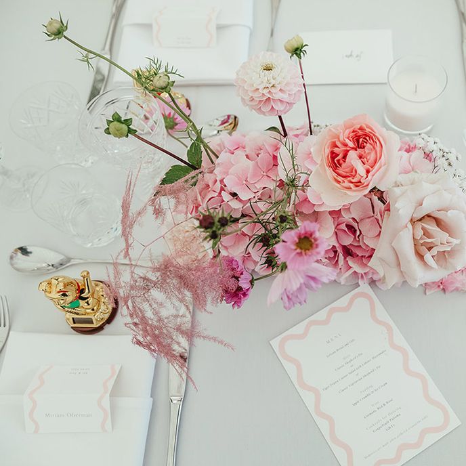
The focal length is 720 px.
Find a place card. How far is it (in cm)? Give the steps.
Pixel: (70, 399)
Opposite edges: (24, 410), (111, 389)
Apparent span = √((111 - 24)² + (410 - 389)²) = 89 px
Actual span ≈ 8.8 cm
Depth = focal length · actual span / apparent span = 720 · 8.8 / 89 = 71.2 cm
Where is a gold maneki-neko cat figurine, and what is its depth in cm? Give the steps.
Pixel: (80, 301)
Opposite edges: (45, 280), (111, 320)
Apparent span = √((111 - 45)² + (320 - 280)²) = 77 px
Actual span ≈ 7.8 cm
Depth = focal length · actual span / apparent span = 720 · 7.8 / 77 = 72.9 cm
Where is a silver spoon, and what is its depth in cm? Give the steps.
Pixel: (47, 260)
Opposite edges: (9, 259), (140, 265)
Apparent span = √((140 - 9)² + (265 - 259)²) = 131 px
Actual span ≈ 14.3 cm
Depth = focal length · actual span / apparent span = 720 · 14.3 / 131 = 78.6 cm
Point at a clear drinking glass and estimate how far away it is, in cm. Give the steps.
Pixel: (77, 205)
Opposite edges: (40, 178), (118, 234)
Apparent span = √((118 - 40)² + (234 - 178)²) = 96 px
Actual span ≈ 10.5 cm
Depth = focal length · actual span / apparent span = 720 · 10.5 / 96 = 78.8 cm
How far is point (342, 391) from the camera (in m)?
0.72
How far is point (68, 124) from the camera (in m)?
0.81
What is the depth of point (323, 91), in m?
0.85
